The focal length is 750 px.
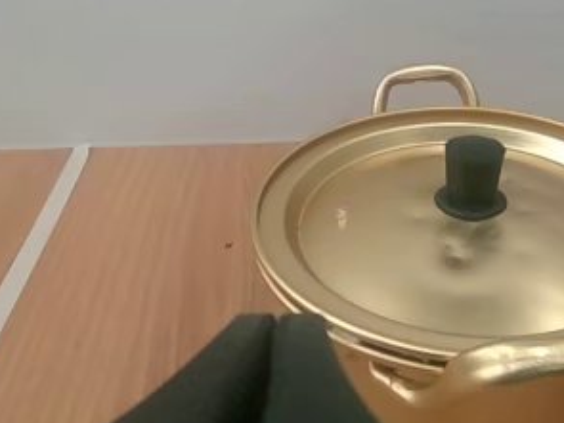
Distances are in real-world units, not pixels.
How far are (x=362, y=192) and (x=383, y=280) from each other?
5.6 centimetres

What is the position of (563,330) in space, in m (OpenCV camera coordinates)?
(0.089, 0.038, 0.229)

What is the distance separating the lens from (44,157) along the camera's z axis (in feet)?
1.63

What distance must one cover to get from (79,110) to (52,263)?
131 millimetres

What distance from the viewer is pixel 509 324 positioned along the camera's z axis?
0.23 meters

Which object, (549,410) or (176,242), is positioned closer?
(549,410)

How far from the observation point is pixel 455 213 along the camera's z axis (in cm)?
27.4

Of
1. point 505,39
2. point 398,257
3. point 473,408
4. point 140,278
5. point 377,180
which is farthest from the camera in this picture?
point 505,39

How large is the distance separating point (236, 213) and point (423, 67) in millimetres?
138

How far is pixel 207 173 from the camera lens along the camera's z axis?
1.545ft

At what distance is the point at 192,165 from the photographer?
47.9 cm

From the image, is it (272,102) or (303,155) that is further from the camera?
(272,102)

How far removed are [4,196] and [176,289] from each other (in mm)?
149

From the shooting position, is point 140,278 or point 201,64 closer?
point 140,278

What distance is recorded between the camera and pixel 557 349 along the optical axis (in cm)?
20.5

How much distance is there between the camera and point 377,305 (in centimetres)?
24.8

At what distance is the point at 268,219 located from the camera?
288mm

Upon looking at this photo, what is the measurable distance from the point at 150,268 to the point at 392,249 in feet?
0.53

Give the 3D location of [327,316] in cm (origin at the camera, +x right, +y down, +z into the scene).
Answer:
(1.5, 3.3, 24.0)

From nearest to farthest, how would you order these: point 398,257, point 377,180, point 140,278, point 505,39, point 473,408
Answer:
1. point 473,408
2. point 398,257
3. point 377,180
4. point 140,278
5. point 505,39

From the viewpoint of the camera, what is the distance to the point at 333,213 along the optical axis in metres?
0.29

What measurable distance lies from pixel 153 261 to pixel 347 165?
0.411 feet

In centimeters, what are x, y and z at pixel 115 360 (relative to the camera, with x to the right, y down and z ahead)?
(-7.1, 6.4, 33.5)
